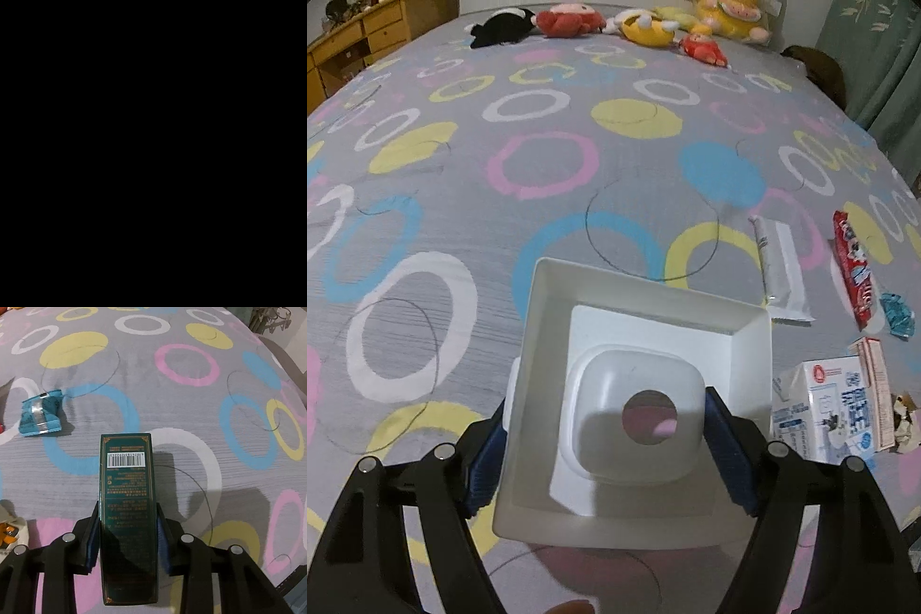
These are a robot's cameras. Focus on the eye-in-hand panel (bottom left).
* **the dark green box at (127,482) measured width:** 3.4 cm
